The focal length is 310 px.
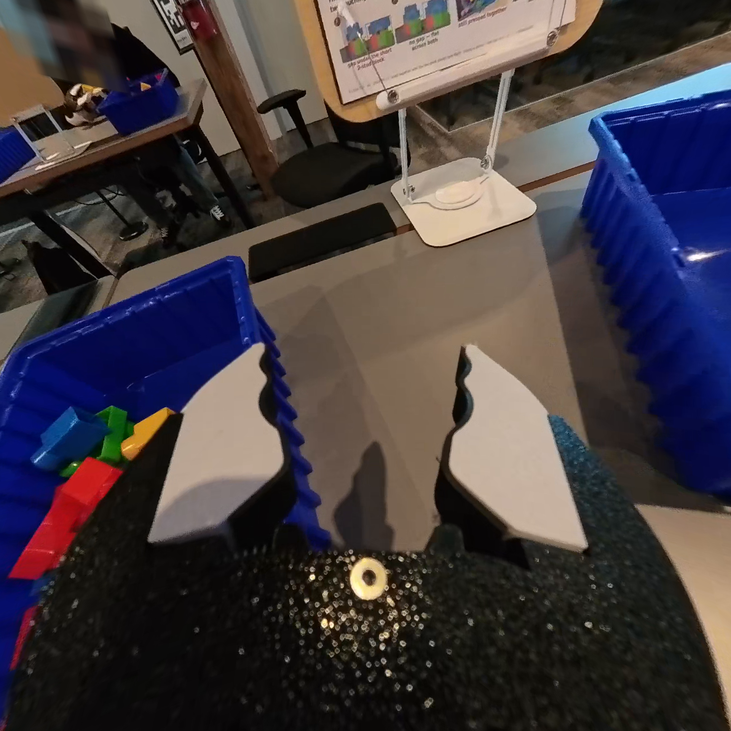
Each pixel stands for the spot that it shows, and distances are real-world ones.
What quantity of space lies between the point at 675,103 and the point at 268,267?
1.778 ft

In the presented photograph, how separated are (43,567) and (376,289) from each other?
0.417 meters

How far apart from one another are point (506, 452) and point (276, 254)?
0.533m

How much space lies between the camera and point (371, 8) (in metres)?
0.324

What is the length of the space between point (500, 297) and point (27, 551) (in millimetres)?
494

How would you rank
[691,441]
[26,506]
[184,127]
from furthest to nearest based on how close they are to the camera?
[184,127] → [26,506] → [691,441]

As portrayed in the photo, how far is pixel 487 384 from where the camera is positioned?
101 mm

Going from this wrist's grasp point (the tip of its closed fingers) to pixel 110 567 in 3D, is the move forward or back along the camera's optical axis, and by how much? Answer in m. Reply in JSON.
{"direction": "back", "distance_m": 0.090}

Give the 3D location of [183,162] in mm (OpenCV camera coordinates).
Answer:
(-1053, -1176, 1776)

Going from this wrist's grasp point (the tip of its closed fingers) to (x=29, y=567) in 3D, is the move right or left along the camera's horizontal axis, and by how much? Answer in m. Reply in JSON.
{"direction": "left", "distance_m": 0.260}

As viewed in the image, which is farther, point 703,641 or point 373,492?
point 373,492

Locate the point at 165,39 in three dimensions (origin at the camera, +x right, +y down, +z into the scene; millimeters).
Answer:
(-1653, -2696, 2539)

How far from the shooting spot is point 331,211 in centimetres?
56.7

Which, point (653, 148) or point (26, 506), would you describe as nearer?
point (26, 506)

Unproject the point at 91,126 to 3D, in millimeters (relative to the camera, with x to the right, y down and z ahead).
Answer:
(-1362, -1191, 1526)

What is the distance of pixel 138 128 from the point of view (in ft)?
4.297

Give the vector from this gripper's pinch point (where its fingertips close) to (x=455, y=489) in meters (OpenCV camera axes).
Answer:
(0.020, 0.037, -0.075)

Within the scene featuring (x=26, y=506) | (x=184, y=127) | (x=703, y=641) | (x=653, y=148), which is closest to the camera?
(x=703, y=641)

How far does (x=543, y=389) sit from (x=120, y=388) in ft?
1.689

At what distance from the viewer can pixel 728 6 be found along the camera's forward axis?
2367mm

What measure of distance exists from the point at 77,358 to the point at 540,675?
496mm

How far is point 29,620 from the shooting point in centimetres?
24.1

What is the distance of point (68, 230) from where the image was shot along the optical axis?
1.893m

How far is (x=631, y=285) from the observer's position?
0.941 feet

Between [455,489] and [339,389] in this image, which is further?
[339,389]

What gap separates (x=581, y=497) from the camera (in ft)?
0.219

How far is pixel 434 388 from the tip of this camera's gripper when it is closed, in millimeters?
191
